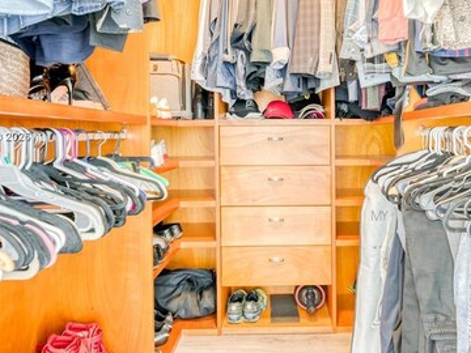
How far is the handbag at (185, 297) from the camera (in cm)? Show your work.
Opposite edges: (154, 294), (216, 294)
Physical size across the view ≈ 33.2 cm
Size in pixels = 216 − 154 = 62 px
Focal length ≈ 370 px
Depth = focal length × physical size ÷ size in pixels = 370 × 33.2 ÷ 62 = 198.1 cm
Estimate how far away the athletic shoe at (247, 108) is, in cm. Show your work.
Opposite edges: (228, 112), (261, 112)
Physical size across the view ≈ 17.7 cm
Size in pixels = 261 − 228 = 33 px
Depth = focal length × physical size ÷ size in pixels = 370 × 17.7 ÷ 33 = 198.5 cm
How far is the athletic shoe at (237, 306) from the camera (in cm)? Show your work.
Opposite edges: (238, 289), (233, 323)
Physical size across the view ≈ 18.4 cm
Size in pixels = √((238 − 233)² + (323 − 289)²) = 34 px
Depth = focal length × physical size ÷ size in pixels = 370 × 18.4 ÷ 34 = 200.2 cm
